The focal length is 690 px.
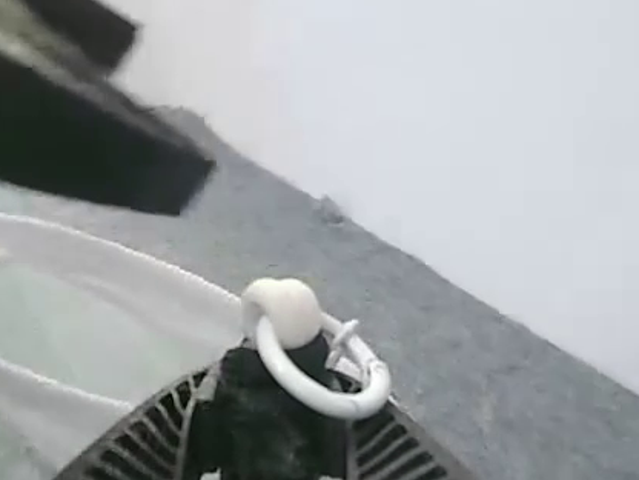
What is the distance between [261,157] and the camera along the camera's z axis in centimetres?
71.8

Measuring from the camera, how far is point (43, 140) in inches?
6.16

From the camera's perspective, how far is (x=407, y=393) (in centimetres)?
42.6

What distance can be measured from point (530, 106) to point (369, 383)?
1.432 feet

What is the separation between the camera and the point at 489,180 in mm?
544

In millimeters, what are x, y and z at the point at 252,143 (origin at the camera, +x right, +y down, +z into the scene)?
(-70, -101, 725)

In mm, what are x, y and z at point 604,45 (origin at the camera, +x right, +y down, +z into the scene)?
(191, -130, 467)

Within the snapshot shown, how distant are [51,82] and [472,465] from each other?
321 millimetres

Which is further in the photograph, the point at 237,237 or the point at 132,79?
the point at 132,79

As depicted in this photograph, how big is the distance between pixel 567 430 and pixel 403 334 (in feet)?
0.387

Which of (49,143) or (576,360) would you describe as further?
(576,360)

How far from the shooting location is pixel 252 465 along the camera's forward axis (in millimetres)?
113

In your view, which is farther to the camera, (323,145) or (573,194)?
(323,145)

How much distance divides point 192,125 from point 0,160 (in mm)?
613

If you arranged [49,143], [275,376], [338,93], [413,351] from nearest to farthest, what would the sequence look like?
[275,376] → [49,143] → [413,351] → [338,93]

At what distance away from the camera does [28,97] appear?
14.8 cm

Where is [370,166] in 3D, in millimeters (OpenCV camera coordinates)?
(47, -66, 625)

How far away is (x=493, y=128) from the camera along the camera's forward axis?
53.4cm

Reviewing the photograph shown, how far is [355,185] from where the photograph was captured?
0.640 metres

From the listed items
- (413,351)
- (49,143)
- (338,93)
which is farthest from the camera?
(338,93)

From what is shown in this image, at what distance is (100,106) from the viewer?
15.6cm

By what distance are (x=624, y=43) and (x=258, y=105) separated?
0.365 m

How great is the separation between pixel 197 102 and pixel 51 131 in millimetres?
639
